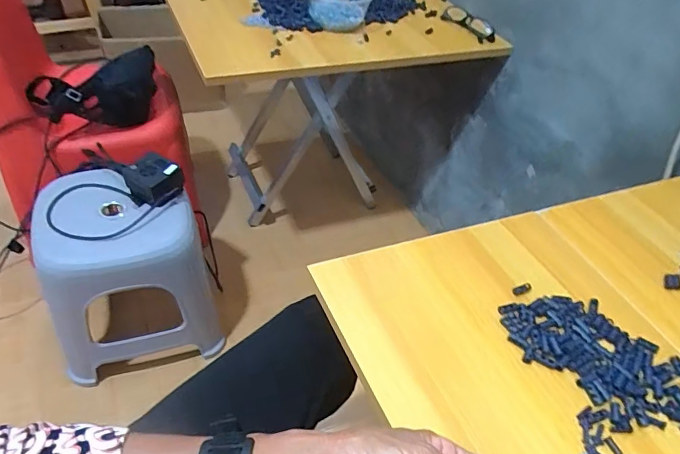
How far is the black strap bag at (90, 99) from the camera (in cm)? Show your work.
Edges: (27, 99), (156, 61)
Physical span ≈ 27.2 cm
Span in pixels = √((156 − 27)² + (99 − 61)²) = 134 px
Focal length ≈ 460 px
Distance = focal length × physical span ÷ span in pixels = 460 × 27.2 ÷ 134 = 93.4 cm
